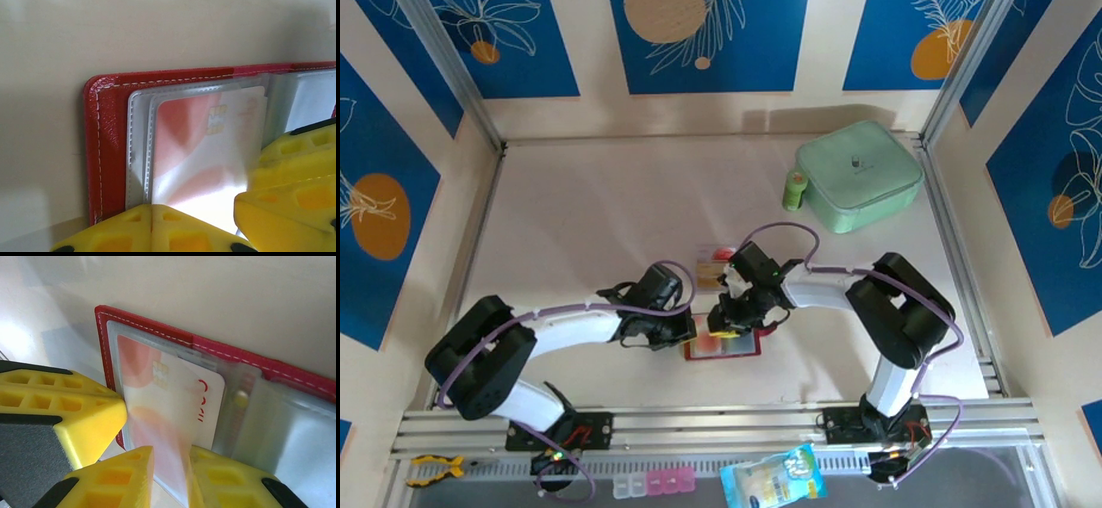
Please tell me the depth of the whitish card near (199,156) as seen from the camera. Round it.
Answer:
About 10 centimeters
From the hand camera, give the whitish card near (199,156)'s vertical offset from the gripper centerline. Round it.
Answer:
2 centimeters up
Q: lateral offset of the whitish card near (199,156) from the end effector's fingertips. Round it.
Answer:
2 centimeters to the right
